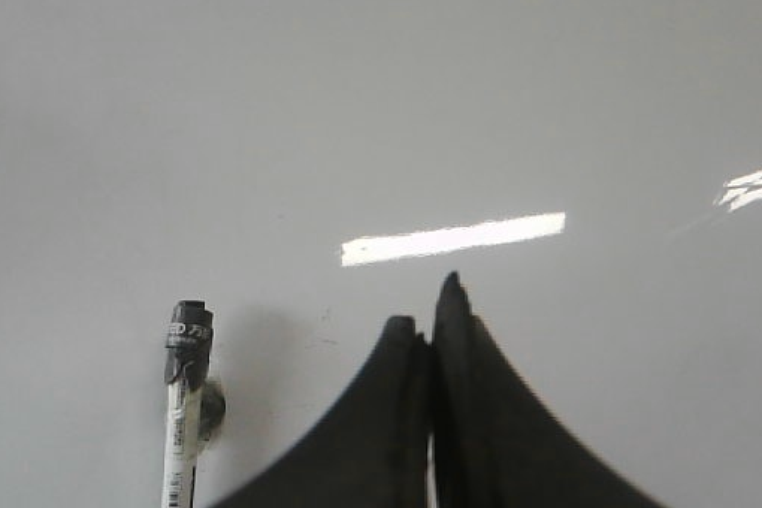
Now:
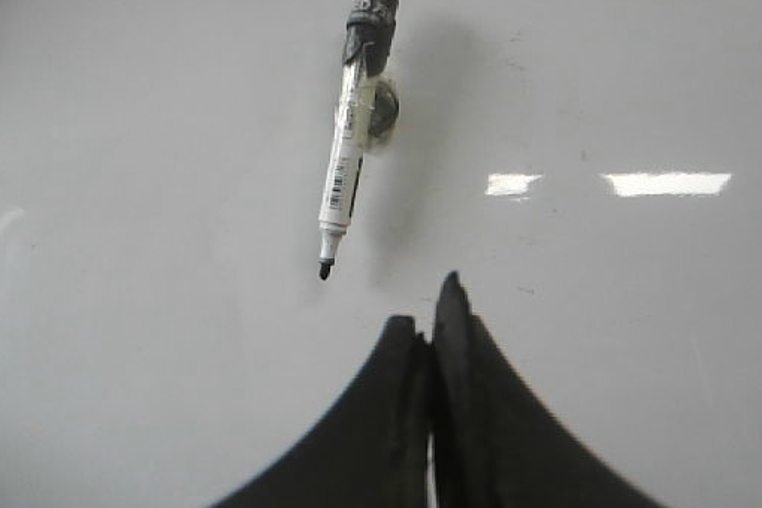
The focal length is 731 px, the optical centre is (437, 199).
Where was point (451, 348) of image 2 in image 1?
on the gripper
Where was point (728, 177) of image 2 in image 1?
hidden
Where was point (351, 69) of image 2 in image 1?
[175, 389]
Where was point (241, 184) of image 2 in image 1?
[79, 499]
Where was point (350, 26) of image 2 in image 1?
[169, 348]
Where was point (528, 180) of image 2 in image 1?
hidden
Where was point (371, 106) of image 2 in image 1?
[198, 417]
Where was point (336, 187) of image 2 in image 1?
[173, 502]
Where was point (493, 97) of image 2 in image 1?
[312, 372]
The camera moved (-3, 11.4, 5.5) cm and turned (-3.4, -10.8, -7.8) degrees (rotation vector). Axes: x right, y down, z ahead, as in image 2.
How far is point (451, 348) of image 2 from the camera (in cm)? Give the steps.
Match in image 1: it moves with the camera, so can't triangulate
Depth by eye ≈ 10.6 cm
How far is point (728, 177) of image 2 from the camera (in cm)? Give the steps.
Match in image 1: hidden, so can't triangulate
Depth by eye ≈ 35.0 cm
